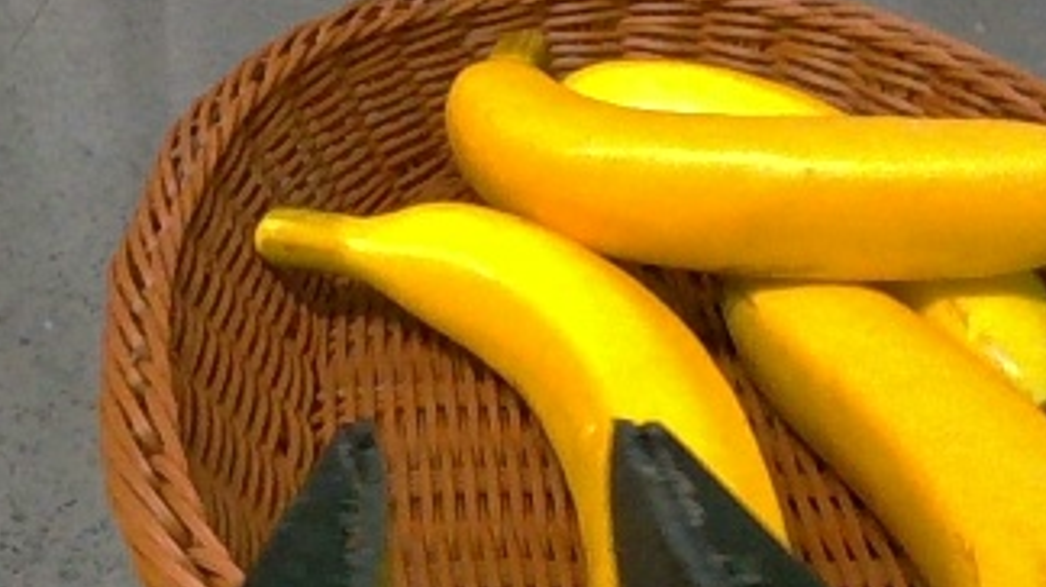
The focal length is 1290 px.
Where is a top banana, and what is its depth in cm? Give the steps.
Location: (831, 198)
Endpoints: (780, 275), (808, 116)
Span in the image = sqrt((808 - 780)^2 + (275 - 116)^2) = 161 px
Physical span ≈ 4.1 cm
Depth = focal length * physical span / span in the image = 1290 * 4.1 / 161 = 32.9 cm
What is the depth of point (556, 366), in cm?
30.1
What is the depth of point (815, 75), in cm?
41.7
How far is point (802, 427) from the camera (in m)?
0.314
